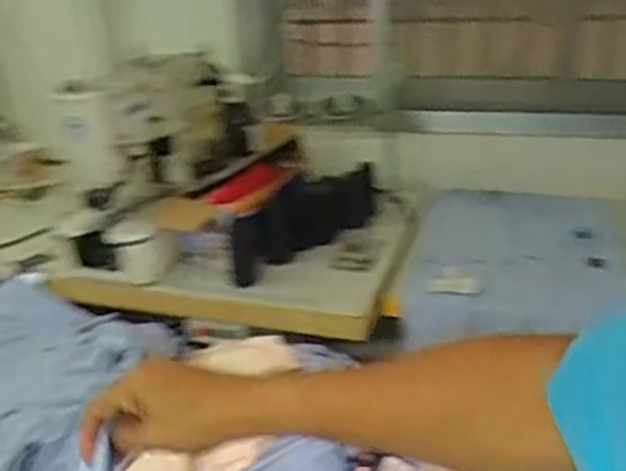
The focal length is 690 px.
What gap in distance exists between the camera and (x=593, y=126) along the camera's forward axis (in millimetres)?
1558

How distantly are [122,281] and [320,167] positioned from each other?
733mm

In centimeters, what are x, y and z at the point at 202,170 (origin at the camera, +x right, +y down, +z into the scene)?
(-23.0, -13.5, 143.4)

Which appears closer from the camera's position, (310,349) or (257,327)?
(310,349)

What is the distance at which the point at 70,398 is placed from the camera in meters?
1.004

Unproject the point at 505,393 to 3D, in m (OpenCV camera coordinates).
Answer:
(0.102, 0.083, 0.365)

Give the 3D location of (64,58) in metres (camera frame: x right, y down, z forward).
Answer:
(-0.524, -0.374, 1.452)

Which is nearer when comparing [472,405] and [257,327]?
[472,405]

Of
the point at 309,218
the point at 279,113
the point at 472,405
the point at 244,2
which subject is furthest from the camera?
the point at 244,2

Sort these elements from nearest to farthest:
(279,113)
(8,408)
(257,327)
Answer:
(8,408) → (257,327) → (279,113)

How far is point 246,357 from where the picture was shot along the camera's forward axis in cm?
96.2

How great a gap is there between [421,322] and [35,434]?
636mm

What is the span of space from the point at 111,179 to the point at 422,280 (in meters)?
0.596

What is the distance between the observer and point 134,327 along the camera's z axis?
118.7 centimetres

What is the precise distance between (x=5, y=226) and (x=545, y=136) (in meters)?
1.270

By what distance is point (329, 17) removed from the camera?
6.482 ft

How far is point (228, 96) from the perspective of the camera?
1.614m

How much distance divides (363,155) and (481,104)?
33.6 centimetres

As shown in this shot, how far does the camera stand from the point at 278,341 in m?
0.987

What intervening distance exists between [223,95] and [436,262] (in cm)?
70.8

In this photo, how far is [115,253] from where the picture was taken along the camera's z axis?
48.48 inches

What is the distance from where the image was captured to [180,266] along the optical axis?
49.86 inches

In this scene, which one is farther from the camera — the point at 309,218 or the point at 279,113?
the point at 279,113
